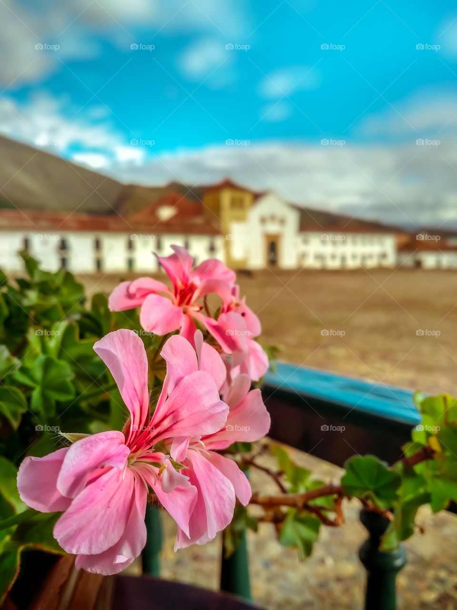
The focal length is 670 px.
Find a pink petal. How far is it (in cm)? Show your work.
Pixel: (128, 371)
Endpoints: (117, 330), (143, 426)
Size in pixels = √((143 - 117)² + (426 - 330)²) = 99 px
Actual size ≈ 2.5 cm
Depth = focal length · actual size / size in pixels = 670 · 2.5 / 99 = 16.9 cm
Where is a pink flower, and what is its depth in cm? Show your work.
Pixel: (124, 463)
Endpoints: (71, 553), (182, 362)
Size in pixels = √((182 - 71)² + (553 - 362)²) = 221 px
Actual size ≈ 5.5 cm
Depth = focal length · actual size / size in pixels = 670 · 5.5 / 221 = 16.7 cm
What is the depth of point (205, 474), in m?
0.18
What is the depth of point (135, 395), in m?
0.17
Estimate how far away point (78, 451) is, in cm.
15.8
